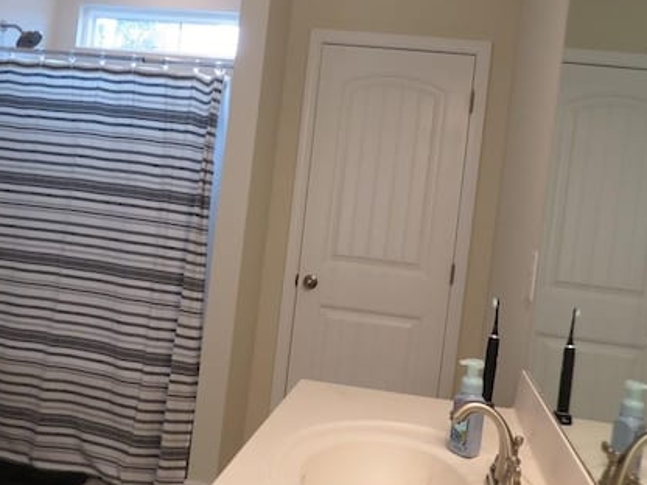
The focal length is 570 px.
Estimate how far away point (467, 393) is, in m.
1.145
